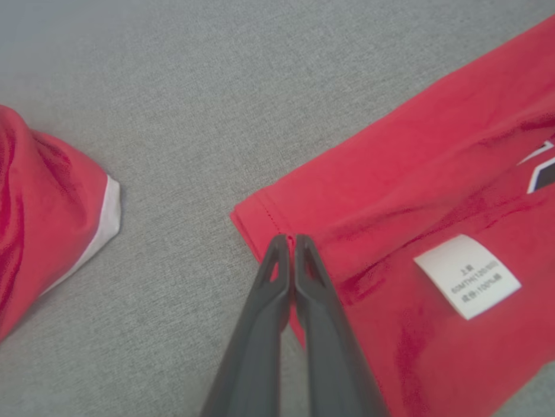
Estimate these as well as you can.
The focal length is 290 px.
I'm wondering how far the surface at (547, 297) is from the surface at (183, 266).
~0.176 metres.
Please tell me the depth of the surface at (180, 16) as seen from the camera.
~0.243 metres.
How much farther from the camera is the surface at (63, 118) than the surface at (154, 145)?
~0.031 metres.
Depth estimate for the surface at (183, 266), please.
~0.161 metres.
how far is the surface at (154, 145) from the surface at (180, 16) in real life
~0.128 metres.
